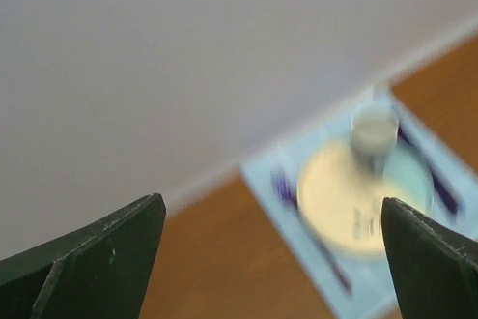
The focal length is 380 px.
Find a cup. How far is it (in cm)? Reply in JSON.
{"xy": [375, 126], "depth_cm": 53.9}
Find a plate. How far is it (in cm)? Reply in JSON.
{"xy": [340, 197], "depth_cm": 56.4}
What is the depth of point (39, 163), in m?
0.418
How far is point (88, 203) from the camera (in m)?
0.507
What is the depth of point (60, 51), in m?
0.348
